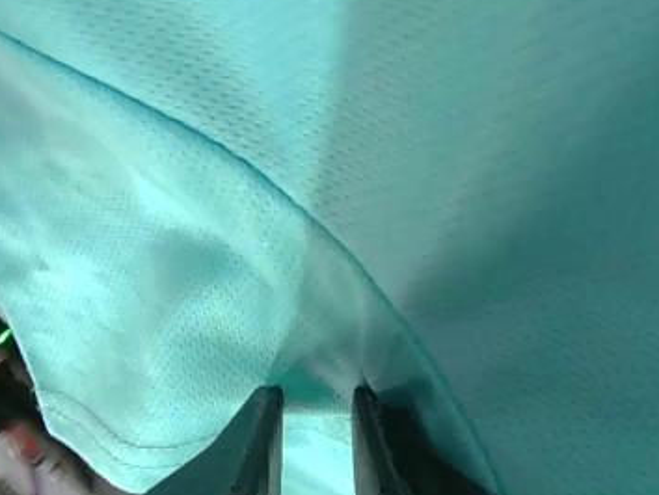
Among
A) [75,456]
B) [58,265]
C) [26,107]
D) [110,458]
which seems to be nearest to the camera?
[26,107]

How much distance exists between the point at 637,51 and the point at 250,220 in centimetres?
7.0

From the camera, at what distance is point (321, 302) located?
0.417ft

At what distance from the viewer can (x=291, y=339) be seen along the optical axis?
14.1 centimetres

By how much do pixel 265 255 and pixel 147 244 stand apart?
33 millimetres

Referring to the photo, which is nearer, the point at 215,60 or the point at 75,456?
the point at 215,60

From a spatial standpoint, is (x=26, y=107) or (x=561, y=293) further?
(x=26, y=107)

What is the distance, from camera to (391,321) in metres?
0.12

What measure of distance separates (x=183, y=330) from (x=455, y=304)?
0.07 meters

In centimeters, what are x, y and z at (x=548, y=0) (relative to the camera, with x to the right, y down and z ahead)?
(2.1, -2.4, 7.3)

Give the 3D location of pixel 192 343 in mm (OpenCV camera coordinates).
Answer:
(-30, 21, 159)

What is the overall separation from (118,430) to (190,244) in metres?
0.07

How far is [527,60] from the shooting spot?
0.256 ft

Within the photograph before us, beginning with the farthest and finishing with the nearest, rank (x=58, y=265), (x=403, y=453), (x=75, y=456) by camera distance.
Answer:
(x=75, y=456) → (x=58, y=265) → (x=403, y=453)

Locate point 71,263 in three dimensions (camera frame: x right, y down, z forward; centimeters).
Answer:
(-5.9, 0.4, 16.7)

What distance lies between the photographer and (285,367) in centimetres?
14.9

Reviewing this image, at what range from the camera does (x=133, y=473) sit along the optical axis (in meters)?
0.19

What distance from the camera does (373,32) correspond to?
0.09 m

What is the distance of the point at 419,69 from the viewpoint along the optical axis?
0.287 ft

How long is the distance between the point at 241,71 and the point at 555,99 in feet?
0.15

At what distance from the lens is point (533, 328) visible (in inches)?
3.87

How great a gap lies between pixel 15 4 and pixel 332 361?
0.274 ft
